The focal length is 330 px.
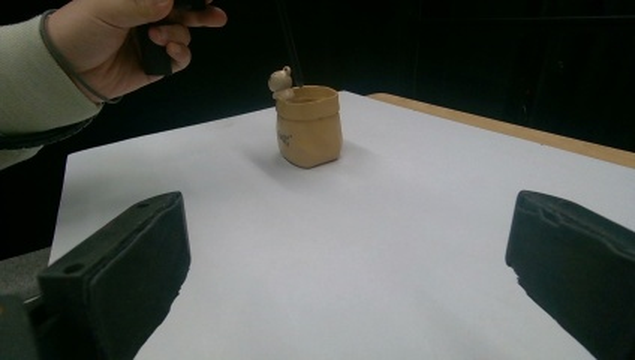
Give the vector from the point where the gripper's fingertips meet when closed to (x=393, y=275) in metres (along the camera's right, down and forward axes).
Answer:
(0.044, 0.056, 0.110)

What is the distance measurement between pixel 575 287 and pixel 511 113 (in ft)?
5.062

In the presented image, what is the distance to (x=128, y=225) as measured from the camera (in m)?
0.065

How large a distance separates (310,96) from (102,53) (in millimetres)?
215

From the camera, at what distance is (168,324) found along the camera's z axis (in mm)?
198

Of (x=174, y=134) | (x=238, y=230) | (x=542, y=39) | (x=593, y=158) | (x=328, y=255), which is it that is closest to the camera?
(x=328, y=255)

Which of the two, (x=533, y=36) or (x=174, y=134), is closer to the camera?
(x=174, y=134)

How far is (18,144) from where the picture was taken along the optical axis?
282 mm

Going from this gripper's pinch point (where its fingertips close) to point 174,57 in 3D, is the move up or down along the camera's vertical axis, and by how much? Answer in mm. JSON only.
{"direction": "up", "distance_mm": 119}

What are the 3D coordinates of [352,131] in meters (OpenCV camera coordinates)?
(0.053, -0.073, 0.475)

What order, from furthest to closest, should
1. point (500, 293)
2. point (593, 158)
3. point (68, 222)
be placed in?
point (593, 158), point (68, 222), point (500, 293)

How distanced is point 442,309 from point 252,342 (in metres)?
0.114

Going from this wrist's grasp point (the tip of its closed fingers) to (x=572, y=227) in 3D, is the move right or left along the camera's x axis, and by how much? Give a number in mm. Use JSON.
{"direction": "right", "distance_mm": 44}

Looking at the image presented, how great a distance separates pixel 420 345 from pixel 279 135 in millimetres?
273

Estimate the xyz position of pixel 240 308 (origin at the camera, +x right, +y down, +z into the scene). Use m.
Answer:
(-0.048, 0.081, 0.207)

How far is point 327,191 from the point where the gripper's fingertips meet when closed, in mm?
217

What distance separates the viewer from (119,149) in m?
0.479

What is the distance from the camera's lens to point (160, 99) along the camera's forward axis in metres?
0.991

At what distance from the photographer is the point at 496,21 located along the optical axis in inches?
47.84

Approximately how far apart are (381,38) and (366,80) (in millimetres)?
173

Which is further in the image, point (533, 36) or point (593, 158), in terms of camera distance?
point (533, 36)

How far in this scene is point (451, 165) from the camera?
14.08 inches

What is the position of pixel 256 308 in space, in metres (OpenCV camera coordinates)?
(-0.038, 0.081, 0.206)

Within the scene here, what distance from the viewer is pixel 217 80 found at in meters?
1.046

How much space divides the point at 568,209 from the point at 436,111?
21.74 inches

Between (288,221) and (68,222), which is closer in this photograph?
(288,221)

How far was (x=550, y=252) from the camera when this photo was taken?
71 mm
